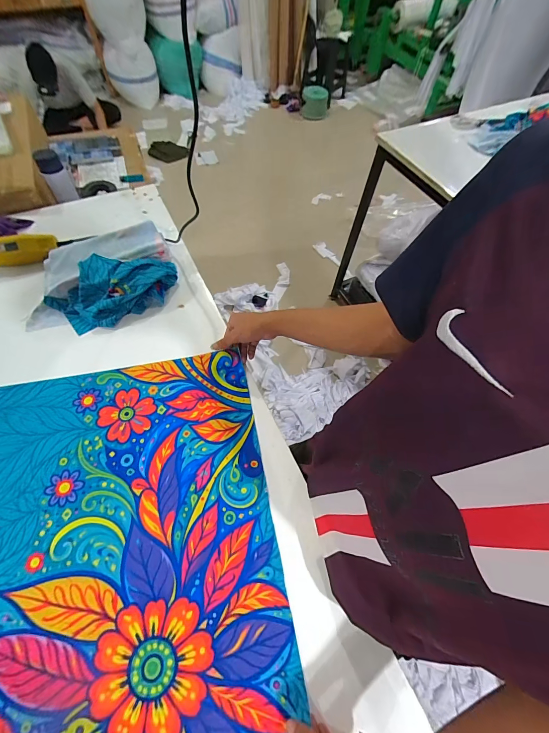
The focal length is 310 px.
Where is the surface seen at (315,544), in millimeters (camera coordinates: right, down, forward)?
(67, 291, 510)

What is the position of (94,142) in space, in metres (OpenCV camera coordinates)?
(-0.695, -0.866, 1.205)

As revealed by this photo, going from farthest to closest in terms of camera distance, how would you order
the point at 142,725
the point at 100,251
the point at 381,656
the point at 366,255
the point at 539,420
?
the point at 366,255 → the point at 100,251 → the point at 381,656 → the point at 142,725 → the point at 539,420

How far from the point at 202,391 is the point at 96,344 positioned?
275 mm

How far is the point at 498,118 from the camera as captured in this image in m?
1.090

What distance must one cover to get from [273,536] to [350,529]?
17.7 cm

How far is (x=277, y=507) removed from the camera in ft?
1.751

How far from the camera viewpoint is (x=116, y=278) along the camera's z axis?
683 mm

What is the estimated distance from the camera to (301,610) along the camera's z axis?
0.465 m

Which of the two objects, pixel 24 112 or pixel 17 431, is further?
pixel 24 112

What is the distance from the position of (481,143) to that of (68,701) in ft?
5.368

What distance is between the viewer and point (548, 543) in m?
0.174

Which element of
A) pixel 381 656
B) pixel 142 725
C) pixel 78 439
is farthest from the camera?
pixel 78 439

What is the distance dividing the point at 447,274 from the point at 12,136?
4.514 feet

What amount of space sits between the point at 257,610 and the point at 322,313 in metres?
0.465

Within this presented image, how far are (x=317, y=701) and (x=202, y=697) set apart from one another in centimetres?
15.2

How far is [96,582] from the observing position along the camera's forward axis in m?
0.465

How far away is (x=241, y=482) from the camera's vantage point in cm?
54.8

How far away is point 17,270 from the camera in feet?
2.463

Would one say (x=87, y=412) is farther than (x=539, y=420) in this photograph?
Yes

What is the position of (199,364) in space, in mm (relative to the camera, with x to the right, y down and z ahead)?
(-158, -5, 657)

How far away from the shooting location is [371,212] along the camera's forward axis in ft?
6.747
